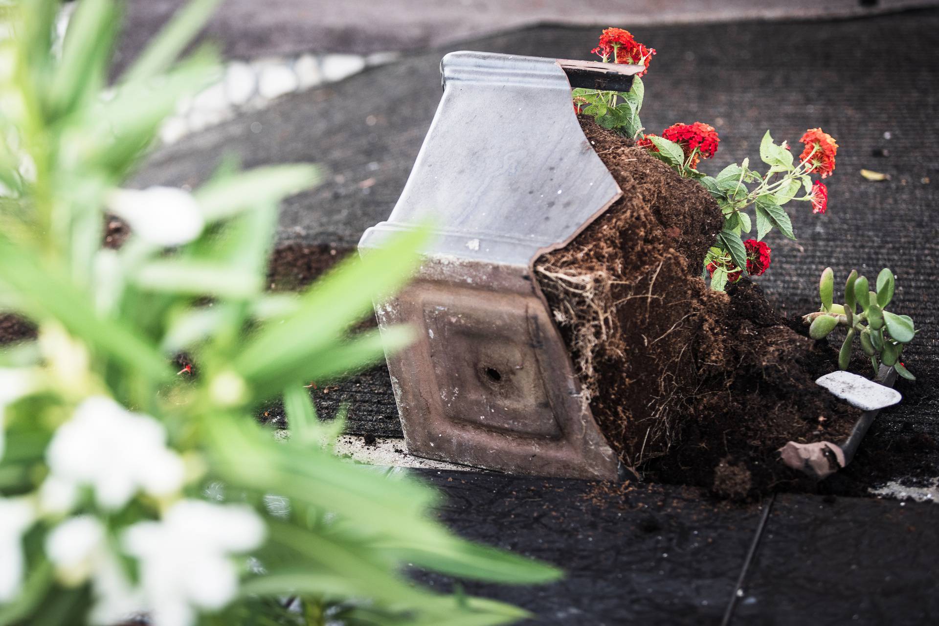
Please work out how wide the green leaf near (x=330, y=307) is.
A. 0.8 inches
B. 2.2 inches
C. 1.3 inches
A.
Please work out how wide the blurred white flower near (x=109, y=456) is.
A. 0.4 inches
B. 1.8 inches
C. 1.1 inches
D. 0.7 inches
B.
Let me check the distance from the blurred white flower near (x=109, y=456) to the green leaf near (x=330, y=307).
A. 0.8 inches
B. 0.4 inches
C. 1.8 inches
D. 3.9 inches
D.
